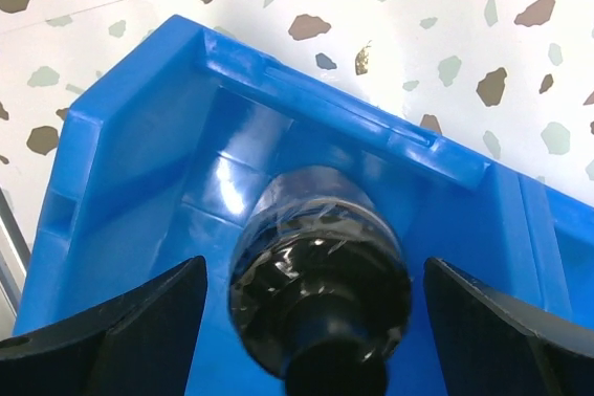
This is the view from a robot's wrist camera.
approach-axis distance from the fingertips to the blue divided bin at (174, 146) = 5.8 cm
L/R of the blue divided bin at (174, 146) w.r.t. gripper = left
